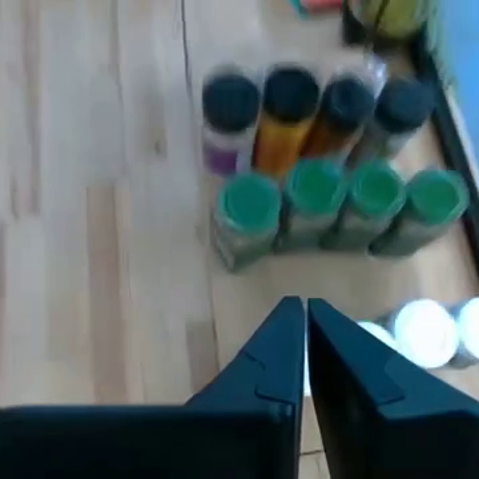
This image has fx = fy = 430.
Planning a pinch grasp on the green lid located at 438,197: how wide is it? 46mm
